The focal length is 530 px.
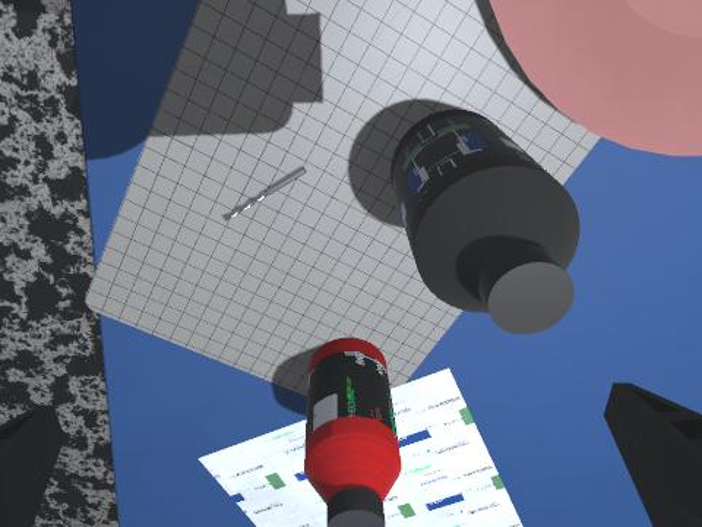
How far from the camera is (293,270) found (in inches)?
13.20

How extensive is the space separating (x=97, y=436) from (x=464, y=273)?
1715 millimetres

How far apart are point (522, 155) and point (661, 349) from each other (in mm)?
239

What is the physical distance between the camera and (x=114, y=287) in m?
0.34

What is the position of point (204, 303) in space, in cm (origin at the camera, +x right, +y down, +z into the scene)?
(-9.7, 2.6, 34.5)

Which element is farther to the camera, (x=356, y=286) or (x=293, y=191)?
(x=356, y=286)

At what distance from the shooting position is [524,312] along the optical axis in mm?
188

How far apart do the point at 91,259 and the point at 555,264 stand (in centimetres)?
134.6

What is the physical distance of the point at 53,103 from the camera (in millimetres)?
1127

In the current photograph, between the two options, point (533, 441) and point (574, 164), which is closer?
point (574, 164)

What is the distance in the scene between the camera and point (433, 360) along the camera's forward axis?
0.38m

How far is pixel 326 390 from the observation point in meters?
0.32

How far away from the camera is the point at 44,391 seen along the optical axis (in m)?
1.51

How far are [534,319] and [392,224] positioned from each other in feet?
0.48

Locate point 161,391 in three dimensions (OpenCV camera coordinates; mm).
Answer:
(-138, 93, 380)

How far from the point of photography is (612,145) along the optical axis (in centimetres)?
30.5

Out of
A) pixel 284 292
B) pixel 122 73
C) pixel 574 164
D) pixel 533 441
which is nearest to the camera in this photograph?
pixel 122 73
